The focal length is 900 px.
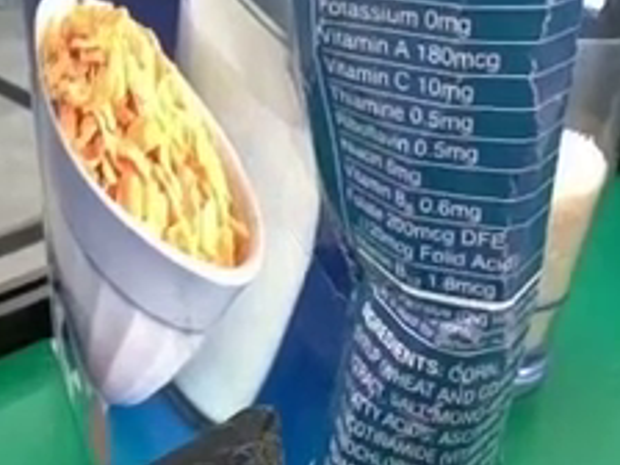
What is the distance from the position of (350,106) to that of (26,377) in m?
0.263

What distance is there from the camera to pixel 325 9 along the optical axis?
0.122 metres

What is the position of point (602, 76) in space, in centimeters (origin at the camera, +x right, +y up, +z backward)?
(9.3, 5.0, -27.9)

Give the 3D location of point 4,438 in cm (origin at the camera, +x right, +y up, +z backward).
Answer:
(-10.4, -7.2, -32.4)

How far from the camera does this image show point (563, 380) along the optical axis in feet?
1.181

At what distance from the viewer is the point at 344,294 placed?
14.1 cm

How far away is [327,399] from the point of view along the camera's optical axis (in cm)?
14.9

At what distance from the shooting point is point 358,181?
5.05 inches

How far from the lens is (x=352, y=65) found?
4.77 inches

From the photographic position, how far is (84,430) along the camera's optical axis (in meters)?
0.302

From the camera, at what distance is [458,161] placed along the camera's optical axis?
0.388ft

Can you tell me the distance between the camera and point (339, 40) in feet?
0.398

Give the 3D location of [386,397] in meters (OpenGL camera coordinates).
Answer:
(0.012, -0.026, -0.139)

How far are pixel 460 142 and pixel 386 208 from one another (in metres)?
0.016

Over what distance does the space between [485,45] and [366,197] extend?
29 millimetres

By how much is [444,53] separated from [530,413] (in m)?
0.257

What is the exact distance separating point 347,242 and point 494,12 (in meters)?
0.042

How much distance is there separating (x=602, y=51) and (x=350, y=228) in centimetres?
17.1
